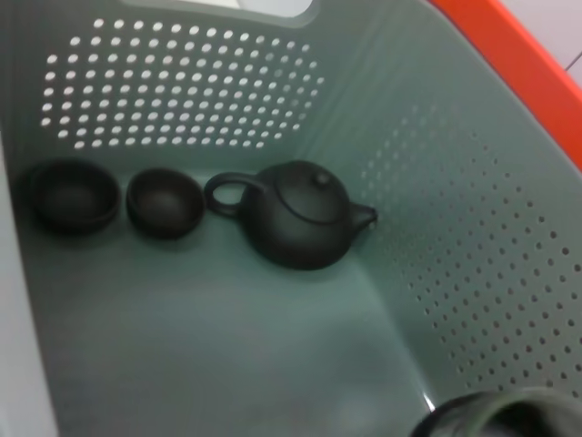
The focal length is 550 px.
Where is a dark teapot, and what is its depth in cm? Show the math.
Pixel: (297, 218)
Edge pixels: (253, 245), (320, 167)
Size in pixels = sqrt((320 - 253)**2 + (245 - 167)**2) = 103 px
Actual size ~ 6.9 cm
Distance = focal length * actual size / size in pixels = 550 * 6.9 / 103 = 36.8 cm
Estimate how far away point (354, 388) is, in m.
0.34
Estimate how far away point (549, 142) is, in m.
0.28
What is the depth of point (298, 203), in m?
0.35
